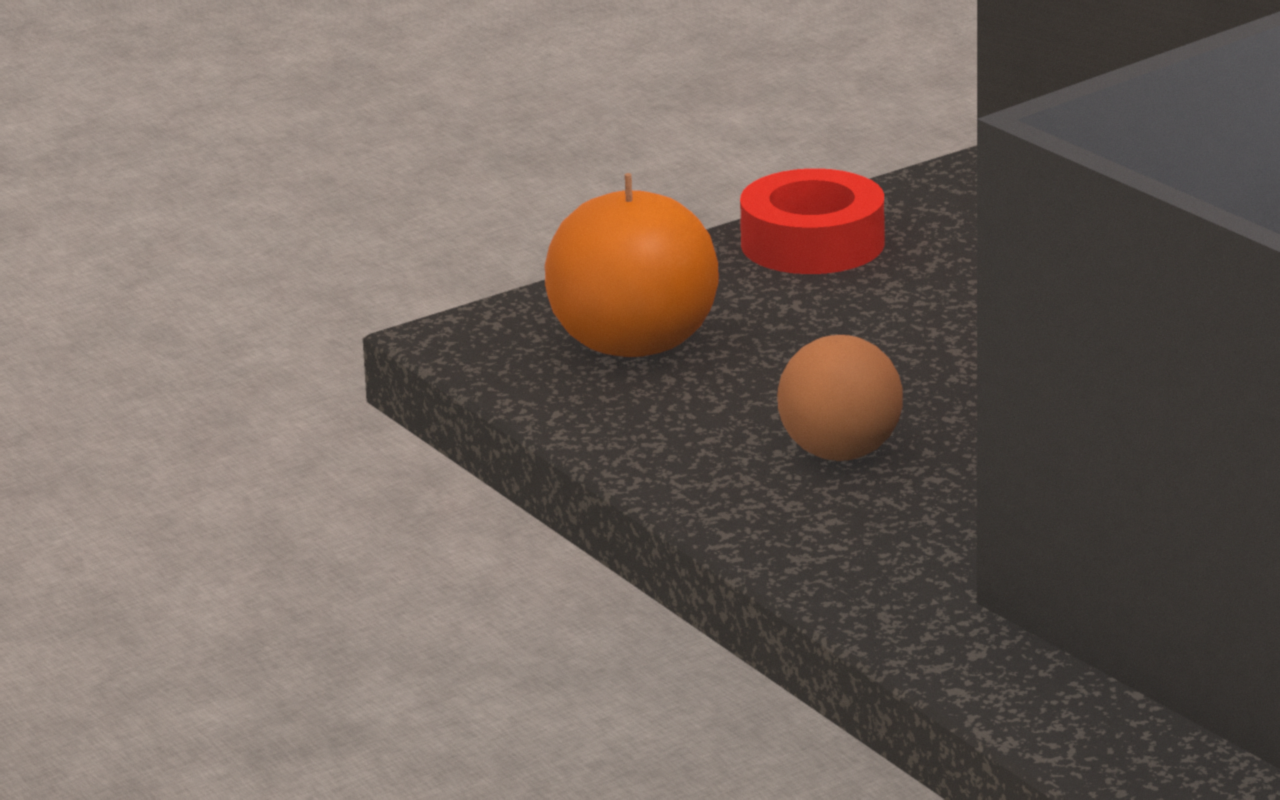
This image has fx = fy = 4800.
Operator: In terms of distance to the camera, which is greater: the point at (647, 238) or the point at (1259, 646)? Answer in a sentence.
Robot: It would be the point at (647, 238).
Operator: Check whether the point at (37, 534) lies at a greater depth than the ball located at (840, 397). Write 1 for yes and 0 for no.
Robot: 1
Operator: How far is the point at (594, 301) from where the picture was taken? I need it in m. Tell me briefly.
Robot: 1.69 metres or so.
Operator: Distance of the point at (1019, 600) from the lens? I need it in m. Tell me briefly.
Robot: Depth: 1.53 metres.
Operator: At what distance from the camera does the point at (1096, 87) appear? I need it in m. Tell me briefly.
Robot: Somewhere near 1.49 metres.
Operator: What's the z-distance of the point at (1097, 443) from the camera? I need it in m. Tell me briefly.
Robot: Somewhere near 1.47 metres.
